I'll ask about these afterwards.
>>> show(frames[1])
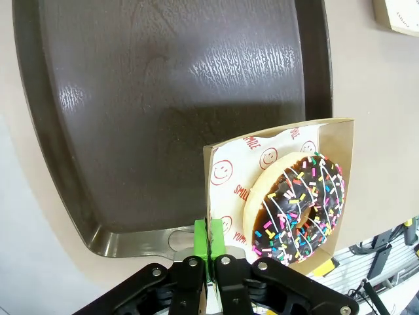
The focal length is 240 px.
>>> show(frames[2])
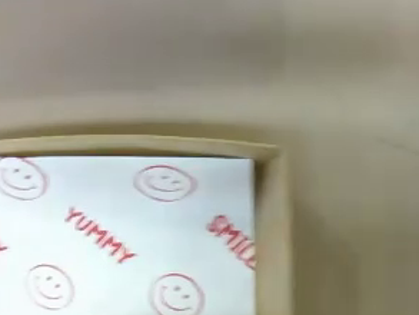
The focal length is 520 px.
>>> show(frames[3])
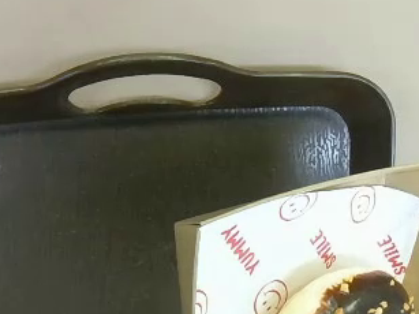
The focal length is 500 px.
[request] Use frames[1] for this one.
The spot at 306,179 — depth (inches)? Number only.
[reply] 6.3
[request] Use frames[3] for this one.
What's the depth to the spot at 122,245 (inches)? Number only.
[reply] 11.6
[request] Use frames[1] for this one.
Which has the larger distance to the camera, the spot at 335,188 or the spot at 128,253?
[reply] spot at 128,253
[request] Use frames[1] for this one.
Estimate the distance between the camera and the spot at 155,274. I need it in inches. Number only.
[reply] 3.5
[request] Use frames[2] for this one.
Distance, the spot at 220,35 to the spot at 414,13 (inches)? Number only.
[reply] 2.3
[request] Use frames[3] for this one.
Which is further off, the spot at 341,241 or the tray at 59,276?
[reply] tray at 59,276
